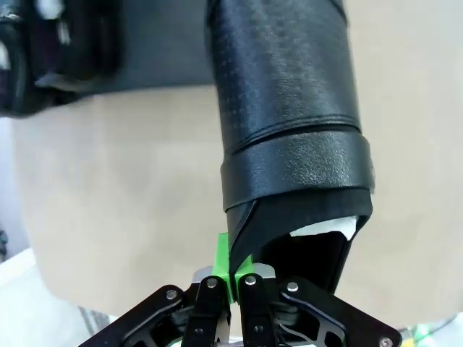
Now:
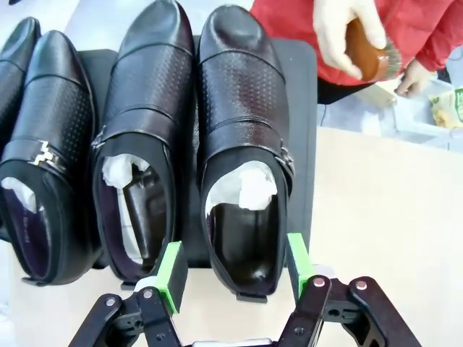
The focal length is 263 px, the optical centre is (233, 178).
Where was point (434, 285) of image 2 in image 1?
[447, 133]
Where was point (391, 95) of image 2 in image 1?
out of view
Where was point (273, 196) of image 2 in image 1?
moved
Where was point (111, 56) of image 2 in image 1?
out of view
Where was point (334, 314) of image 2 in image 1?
on the gripper
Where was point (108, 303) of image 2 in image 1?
on the gripper
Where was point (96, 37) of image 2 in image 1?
out of view
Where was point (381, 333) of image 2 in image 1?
on the gripper
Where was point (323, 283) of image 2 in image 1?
on the gripper
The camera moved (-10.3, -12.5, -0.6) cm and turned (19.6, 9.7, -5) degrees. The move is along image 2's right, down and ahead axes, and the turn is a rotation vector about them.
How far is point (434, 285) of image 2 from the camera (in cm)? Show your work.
Same point in image 1: (447, 133)
Lens distortion: too large to triangulate
Estimated depth ≈ 34.4 cm
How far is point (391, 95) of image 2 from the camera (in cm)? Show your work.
Same point in image 1: out of view, so can't triangulate
Estimated depth ≈ 116.8 cm
